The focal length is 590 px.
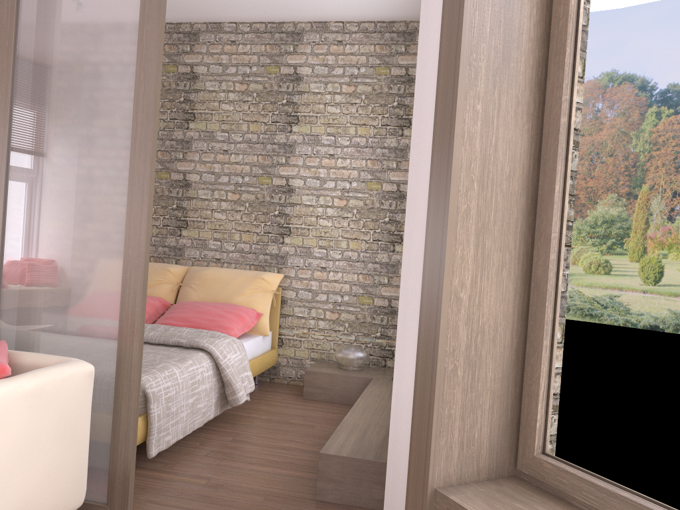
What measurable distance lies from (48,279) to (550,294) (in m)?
2.06

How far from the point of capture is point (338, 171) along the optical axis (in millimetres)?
5186

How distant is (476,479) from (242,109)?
4156mm

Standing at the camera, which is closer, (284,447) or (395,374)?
(395,374)

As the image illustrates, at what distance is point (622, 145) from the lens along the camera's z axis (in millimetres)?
1837

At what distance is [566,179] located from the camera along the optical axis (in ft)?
6.62

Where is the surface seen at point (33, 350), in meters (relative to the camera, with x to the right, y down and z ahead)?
(-1.34, 0.42, 2.57)

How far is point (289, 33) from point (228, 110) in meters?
0.88

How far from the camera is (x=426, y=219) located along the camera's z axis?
205cm

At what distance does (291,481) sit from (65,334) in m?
1.40

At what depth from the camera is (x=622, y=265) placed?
181 cm

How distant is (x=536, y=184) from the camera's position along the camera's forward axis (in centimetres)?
213

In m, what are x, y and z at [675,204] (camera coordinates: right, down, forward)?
(0.96, -0.14, 1.68)

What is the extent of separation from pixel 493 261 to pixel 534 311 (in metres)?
0.24

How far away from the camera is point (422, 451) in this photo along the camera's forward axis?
200 cm

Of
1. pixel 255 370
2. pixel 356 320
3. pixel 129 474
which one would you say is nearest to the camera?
pixel 129 474

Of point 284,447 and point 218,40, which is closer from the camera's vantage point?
point 284,447

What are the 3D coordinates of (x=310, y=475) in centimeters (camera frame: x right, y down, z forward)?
(-16, 121, 323)

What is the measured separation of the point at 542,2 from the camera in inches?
82.6

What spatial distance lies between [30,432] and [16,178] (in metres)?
1.18

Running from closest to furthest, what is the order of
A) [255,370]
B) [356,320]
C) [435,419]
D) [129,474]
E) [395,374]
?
[435,419] < [395,374] < [129,474] < [255,370] < [356,320]

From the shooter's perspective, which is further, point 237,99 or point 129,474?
point 237,99

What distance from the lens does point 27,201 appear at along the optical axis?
2580mm
